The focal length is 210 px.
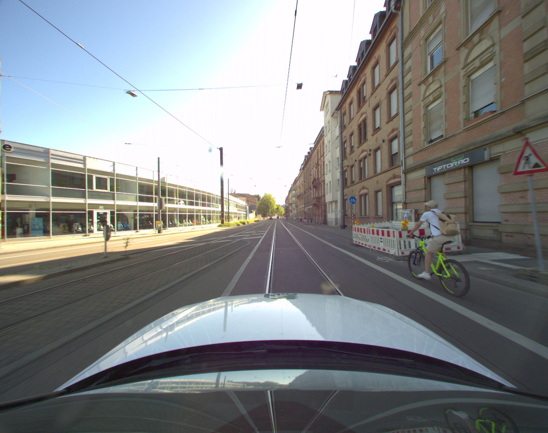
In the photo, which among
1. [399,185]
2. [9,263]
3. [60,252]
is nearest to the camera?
[9,263]

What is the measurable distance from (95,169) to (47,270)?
18.1 m

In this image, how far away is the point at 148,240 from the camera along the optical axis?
14879 millimetres

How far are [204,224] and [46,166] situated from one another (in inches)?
813

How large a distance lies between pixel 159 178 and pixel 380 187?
20956 mm

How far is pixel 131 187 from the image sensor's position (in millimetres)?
22655

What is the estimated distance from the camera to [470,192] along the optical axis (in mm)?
8596

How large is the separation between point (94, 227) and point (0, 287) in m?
17.9

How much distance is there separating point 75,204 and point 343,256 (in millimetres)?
23835

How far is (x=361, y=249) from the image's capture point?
9253 millimetres

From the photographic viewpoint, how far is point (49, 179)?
16.5 meters

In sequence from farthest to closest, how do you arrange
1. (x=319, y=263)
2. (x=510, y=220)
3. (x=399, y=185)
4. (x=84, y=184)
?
(x=84, y=184) > (x=399, y=185) > (x=510, y=220) > (x=319, y=263)

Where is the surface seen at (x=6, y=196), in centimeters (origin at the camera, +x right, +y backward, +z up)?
(-1933, -1461, 131)

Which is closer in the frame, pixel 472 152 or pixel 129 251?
pixel 472 152

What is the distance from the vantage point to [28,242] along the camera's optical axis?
13657 mm

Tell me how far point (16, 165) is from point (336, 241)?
25.3 meters

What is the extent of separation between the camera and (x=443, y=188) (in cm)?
1010

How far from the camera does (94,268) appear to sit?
613cm

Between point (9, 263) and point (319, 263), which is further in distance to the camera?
point (9, 263)

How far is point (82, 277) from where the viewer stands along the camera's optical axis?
17.2 feet

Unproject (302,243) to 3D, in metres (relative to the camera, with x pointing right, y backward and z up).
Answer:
(1.36, -11.19, -1.51)

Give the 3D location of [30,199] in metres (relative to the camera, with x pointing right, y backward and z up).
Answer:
(-18.79, -15.54, 1.15)
